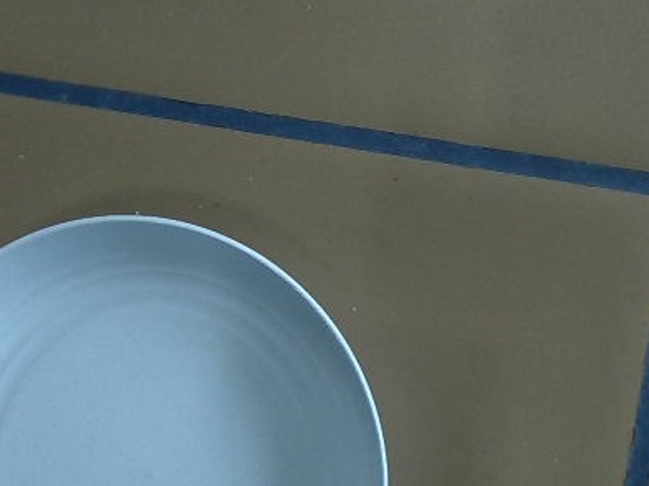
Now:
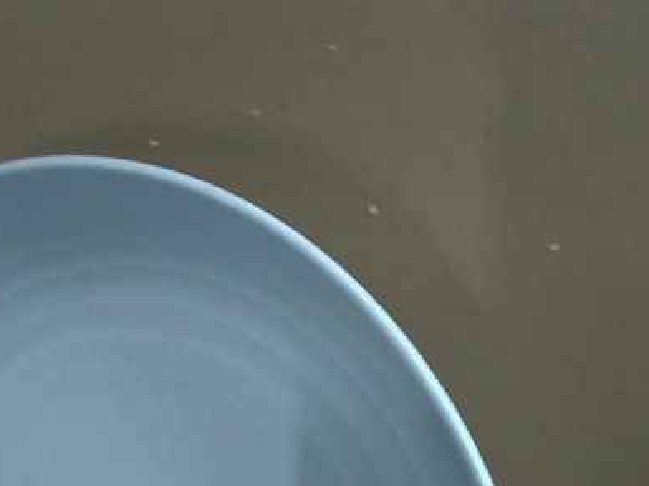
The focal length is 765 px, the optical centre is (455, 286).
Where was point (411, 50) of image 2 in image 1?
[294, 189]
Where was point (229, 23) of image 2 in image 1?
[192, 152]
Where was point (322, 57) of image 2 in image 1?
[244, 183]
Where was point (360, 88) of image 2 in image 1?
[263, 205]
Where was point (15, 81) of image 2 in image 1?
[53, 159]
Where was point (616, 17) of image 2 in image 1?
[403, 194]
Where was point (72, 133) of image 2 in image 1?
[87, 197]
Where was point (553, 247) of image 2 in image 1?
[354, 308]
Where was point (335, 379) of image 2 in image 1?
[229, 364]
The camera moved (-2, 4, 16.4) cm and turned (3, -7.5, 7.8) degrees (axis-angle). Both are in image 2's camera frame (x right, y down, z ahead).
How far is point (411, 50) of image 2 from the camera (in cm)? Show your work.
In image 1: (294, 189)
Lens distortion: small
Corrected for the turn = (294, 189) rotated by (-3, 7.5, -7.8) degrees = (388, 246)
Shift in y = 246 − 50 = 196 px
Pixels from centre = 246 − 286 = -40 px
Depth = (focal length × move down − pixels from centre × move ahead) ÷ shift = (765 × 4 − (-40) × 16.4) ÷ 196 = (3060 − (-656)) ÷ 196 = 3716 ÷ 196 = 19.0 cm
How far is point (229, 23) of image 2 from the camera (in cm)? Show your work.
In image 1: (192, 152)
Lens distortion: small
Corrected for the turn = (192, 152) rotated by (-3, 7.5, -7.8) degrees = (289, 226)
Shift in y = 226 − 23 = 203 px
Pixels from centre = 226 − 286 = -60 px
Depth = (focal length × move down − pixels from centre × move ahead) ÷ shift = (765 × 4 − (-60) × 16.4) ÷ 203 = (3060 − (-984)) ÷ 203 = 4044 ÷ 203 = 19.9 cm
